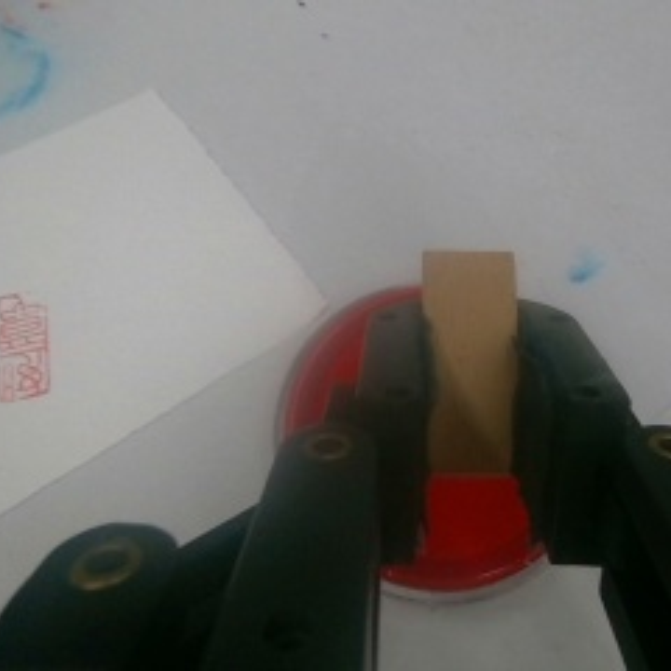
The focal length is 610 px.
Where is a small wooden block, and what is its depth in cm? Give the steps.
Location: (471, 292)
Edge pixels: (469, 253), (469, 471)
Size in pixels = 471 - 253 = 218 px
Physical size ≈ 3.6 cm
Depth = focal length × physical size / size in pixels = 610 × 3.6 / 218 = 10.1 cm
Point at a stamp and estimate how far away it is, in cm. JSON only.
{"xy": [20, 317], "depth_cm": 16.5}
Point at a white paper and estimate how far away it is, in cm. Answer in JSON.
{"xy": [51, 294], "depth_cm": 16.8}
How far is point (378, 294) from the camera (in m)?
0.160
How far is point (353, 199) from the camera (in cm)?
18.9
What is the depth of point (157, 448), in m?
0.154
